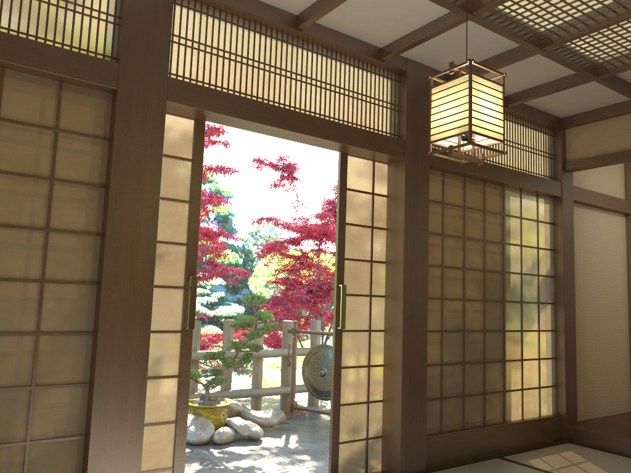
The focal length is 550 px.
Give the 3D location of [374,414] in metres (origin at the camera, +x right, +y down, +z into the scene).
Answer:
(0.42, 1.27, 3.90)

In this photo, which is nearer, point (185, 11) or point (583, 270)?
point (185, 11)

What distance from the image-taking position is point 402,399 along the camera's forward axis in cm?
378

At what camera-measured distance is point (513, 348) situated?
4.69m

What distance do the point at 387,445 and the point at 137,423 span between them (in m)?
1.86

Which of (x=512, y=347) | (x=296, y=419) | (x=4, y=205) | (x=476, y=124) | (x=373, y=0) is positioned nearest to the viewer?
(x=476, y=124)

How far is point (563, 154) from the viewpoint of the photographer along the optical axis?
520 centimetres

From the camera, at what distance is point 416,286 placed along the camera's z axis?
394cm

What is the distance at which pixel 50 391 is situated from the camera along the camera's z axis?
2.61m

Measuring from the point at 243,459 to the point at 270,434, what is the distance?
32.9 inches

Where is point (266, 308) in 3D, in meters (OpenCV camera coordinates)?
(-0.69, 1.01, 7.66)

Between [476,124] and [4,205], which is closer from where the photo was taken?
[476,124]

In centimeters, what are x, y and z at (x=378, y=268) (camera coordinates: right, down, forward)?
(46, 23, 401)

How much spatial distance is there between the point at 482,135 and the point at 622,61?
2.45 meters

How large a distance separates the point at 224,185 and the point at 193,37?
698 cm

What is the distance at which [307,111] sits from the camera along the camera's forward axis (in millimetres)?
3612

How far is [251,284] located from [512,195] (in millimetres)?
6155

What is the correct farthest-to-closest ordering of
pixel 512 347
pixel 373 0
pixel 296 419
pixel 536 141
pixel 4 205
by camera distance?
pixel 296 419 → pixel 536 141 → pixel 512 347 → pixel 373 0 → pixel 4 205

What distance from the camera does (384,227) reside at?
161 inches

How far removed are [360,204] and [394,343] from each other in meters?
1.02

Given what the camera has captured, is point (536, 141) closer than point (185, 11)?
No

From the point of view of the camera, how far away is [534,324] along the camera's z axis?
16.1 ft

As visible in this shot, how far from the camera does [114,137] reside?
2.78 meters
